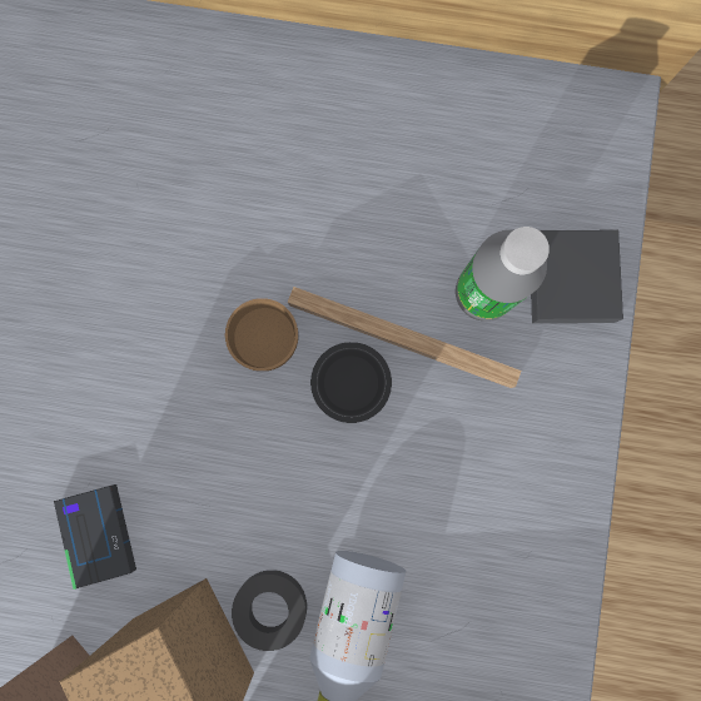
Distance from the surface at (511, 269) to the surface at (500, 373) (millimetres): 136 mm
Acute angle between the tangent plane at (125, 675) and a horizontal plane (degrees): 0°
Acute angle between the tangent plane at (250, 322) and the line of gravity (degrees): 89°
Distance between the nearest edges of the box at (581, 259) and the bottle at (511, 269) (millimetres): 14 mm
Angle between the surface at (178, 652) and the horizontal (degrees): 89°
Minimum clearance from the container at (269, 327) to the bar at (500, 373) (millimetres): 5 mm
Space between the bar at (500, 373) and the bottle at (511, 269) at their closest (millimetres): 31 mm
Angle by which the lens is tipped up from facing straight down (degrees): 7°
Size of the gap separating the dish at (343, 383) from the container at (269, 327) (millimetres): 20 mm
